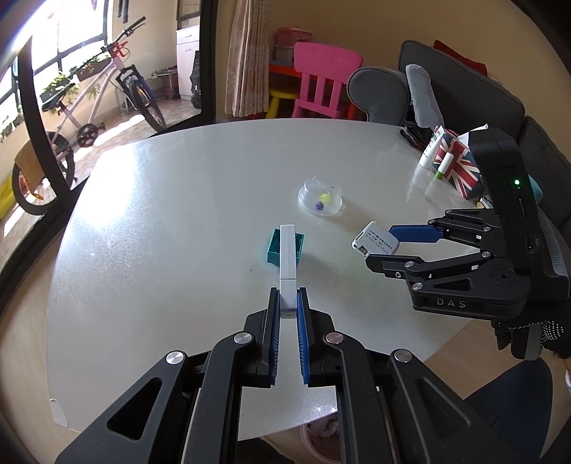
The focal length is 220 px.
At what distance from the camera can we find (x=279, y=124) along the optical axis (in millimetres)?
449

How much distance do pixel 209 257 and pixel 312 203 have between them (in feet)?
0.47

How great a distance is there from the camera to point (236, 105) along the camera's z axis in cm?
114.6

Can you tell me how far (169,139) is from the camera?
1.251 ft

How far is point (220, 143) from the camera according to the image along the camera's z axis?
0.37 m

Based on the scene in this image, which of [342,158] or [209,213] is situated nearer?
[209,213]

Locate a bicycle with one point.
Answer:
(87, 135)

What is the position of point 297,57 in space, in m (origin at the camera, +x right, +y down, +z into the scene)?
(0.048, -0.989, 0.870)

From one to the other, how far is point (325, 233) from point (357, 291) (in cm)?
8.0

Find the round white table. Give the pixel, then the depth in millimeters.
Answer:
(177,213), 259 millimeters

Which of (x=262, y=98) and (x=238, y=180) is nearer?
(x=238, y=180)

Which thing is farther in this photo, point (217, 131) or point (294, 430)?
point (217, 131)

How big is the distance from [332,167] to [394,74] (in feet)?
1.79

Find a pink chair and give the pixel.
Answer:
[327,82]

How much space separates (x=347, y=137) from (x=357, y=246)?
34.7 centimetres

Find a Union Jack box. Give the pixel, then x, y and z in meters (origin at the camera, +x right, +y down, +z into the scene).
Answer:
(455, 166), at (0.383, -0.175, 0.374)

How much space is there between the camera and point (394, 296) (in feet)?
0.72

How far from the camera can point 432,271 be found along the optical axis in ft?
0.42

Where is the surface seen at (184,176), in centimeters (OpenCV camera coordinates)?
(-16.4, -10.2, 30.6)

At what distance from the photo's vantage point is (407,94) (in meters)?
0.54

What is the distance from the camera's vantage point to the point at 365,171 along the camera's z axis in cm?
36.5
